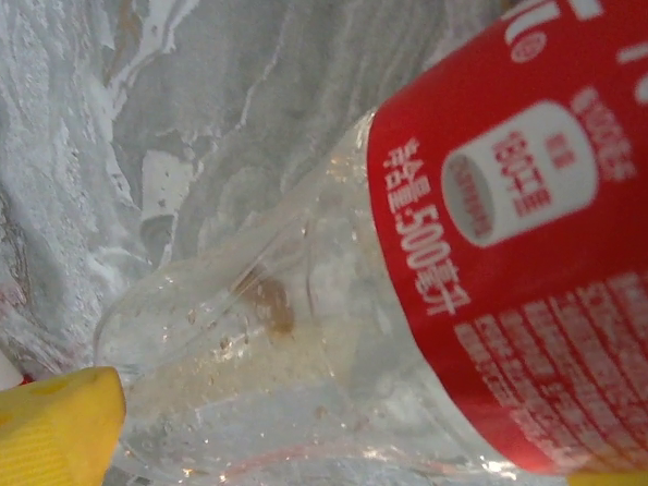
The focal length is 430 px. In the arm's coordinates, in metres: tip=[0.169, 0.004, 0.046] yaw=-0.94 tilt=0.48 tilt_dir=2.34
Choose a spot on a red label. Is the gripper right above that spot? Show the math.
Red label: pixel (583, 360)
Going straight down, the gripper lands at: (392, 290)
Gap right in the picture ≈ 0.039 m
Gap up in the picture ≈ 0.040 m, ignoring height (the point only appears below the landing spot because of the viewpoint)
Picture right, in the arm's axes = (cos(yaw), sin(yaw)) = (cos(-0.94), sin(-0.94)) = (0.590, -0.808)
Picture up, in the arm's axes = (-sin(yaw), cos(yaw)) = (0.808, 0.590)
Move = gap right * picture right + gap up * picture up = 0.039 * (0.590, -0.808) + 0.040 * (0.808, 0.590) = (0.055, -0.008) m
Goal = tip + move = (0.169, 0.004) + (0.055, -0.008) = (0.224, -0.004) m
Length of the move = sqrt(0.055^2 + (-0.008)^2) = 0.056 m
Lined up (within 0.02 m)? 0.056 >= 0.02, so no
